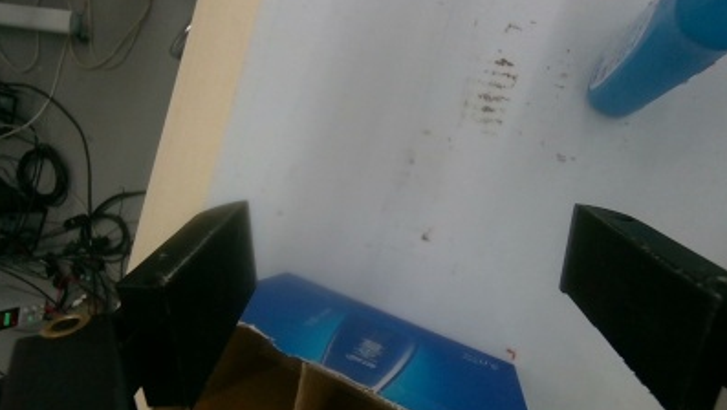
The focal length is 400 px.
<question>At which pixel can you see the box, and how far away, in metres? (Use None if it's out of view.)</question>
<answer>(383, 357), 0.29 m</answer>
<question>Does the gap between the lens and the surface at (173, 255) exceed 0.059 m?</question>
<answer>yes</answer>
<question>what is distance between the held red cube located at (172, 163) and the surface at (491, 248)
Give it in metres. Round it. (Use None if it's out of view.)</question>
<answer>None</answer>
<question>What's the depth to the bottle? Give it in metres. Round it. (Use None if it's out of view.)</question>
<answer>0.23</answer>
